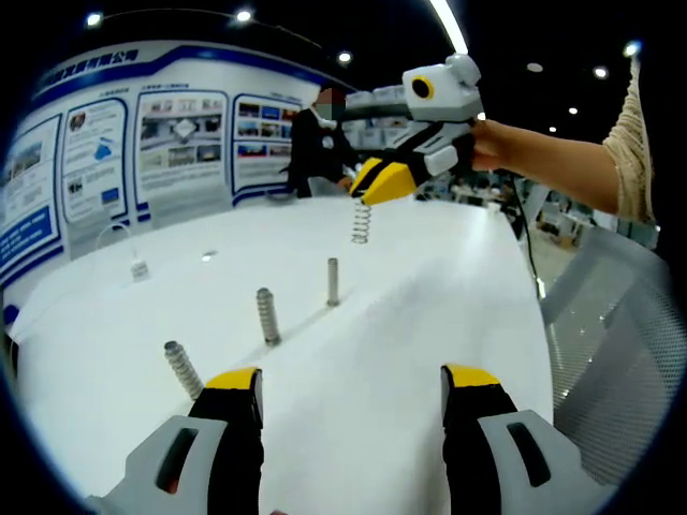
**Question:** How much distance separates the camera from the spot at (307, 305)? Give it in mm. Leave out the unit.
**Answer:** 272

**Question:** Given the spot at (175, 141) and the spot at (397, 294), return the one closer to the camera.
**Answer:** spot at (397, 294)

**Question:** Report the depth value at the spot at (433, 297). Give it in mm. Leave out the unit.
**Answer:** 291

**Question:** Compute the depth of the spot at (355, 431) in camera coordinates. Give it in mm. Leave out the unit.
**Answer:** 123

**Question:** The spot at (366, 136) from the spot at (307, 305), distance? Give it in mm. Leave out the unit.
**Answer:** 2769

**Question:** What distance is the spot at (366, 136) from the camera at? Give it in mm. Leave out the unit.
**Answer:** 2504

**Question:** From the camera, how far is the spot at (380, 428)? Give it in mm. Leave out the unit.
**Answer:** 126

